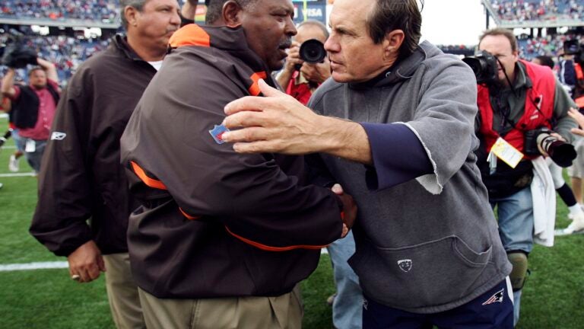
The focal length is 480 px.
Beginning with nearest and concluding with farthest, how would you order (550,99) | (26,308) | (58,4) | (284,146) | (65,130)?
(284,146), (65,130), (550,99), (26,308), (58,4)

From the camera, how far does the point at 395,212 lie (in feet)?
5.11

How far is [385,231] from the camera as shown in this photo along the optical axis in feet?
5.20

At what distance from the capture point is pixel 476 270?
5.26 ft

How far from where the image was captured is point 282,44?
1.73 meters

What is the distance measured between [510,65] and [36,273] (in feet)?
14.1

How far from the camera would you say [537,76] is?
2.97 m

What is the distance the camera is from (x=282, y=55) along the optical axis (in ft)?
5.78

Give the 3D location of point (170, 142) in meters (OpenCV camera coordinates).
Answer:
(-0.33, -0.06, 1.28)

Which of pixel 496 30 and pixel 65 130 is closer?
pixel 65 130

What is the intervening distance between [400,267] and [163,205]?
2.63 feet

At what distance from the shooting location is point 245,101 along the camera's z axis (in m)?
1.03

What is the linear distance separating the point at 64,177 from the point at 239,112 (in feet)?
4.95

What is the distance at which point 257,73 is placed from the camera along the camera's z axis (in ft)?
5.17

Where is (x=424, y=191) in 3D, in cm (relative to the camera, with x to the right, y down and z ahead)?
(42, 9, 152)

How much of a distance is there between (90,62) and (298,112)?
1.67 m

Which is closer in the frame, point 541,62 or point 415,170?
point 415,170

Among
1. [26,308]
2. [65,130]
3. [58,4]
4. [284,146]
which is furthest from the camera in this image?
[58,4]

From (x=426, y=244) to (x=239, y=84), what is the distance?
784 millimetres

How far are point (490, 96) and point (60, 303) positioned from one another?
11.6 ft

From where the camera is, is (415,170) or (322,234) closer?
(415,170)

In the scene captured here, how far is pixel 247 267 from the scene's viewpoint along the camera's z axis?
4.83 ft

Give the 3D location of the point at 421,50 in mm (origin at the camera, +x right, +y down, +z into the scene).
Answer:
(427, -374, 1575)
